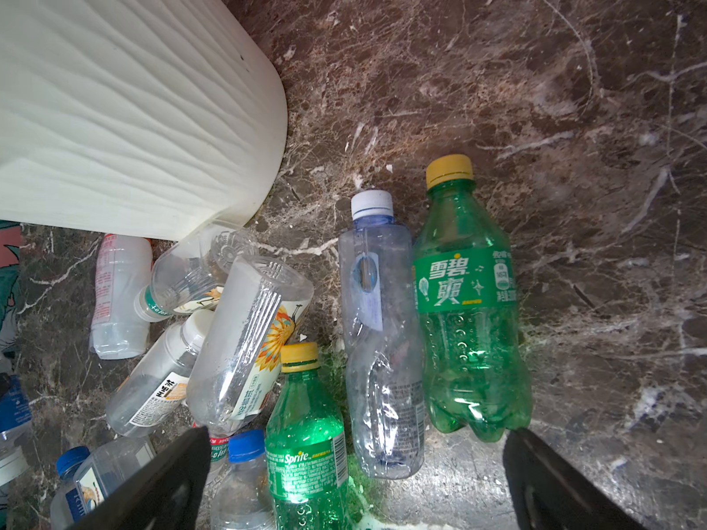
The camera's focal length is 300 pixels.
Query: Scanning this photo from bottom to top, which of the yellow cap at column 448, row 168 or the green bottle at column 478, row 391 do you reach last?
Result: the yellow cap
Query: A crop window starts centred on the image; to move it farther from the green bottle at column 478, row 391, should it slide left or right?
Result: left
